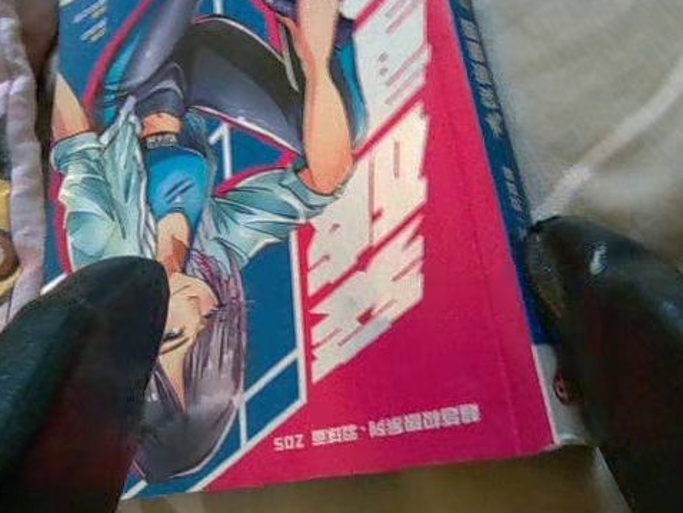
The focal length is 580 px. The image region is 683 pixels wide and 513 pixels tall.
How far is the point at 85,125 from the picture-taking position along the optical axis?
0.635 feet

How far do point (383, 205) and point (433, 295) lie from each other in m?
0.02

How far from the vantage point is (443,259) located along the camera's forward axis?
111mm

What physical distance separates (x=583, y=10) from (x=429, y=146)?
39 mm

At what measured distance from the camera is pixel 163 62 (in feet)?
0.60

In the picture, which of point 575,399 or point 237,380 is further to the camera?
point 237,380

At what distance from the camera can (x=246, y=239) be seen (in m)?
0.14

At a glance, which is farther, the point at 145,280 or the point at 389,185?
the point at 389,185

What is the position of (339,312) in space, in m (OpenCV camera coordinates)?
(-0.001, 0.012, 0.123)

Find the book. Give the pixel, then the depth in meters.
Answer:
(326,186), 0.134 meters

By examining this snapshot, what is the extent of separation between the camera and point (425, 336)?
11.0 centimetres

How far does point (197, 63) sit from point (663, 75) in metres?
0.13

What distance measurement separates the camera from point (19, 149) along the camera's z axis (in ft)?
0.75

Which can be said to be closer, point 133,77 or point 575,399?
point 575,399

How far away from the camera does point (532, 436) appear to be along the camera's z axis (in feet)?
0.30

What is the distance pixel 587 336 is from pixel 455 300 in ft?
0.09

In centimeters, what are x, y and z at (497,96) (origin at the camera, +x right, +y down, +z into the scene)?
(3.2, -3.3, 11.7)

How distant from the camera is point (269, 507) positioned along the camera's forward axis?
13.2 centimetres
